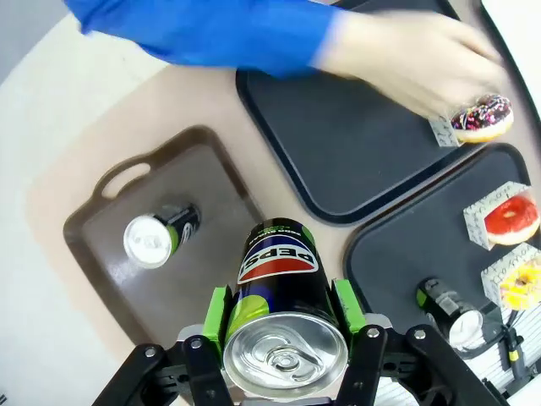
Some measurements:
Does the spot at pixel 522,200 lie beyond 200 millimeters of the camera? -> Yep.
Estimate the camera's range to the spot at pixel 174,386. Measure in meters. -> Roughly 0.094 meters from the viewpoint.
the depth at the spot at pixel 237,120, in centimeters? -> It's about 37.8 centimeters away.
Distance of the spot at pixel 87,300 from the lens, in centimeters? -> The depth is 43.9 centimeters.
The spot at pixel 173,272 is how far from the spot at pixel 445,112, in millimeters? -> Just about 389 millimeters.
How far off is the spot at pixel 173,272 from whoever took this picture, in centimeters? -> Somewhere near 41.7 centimeters.
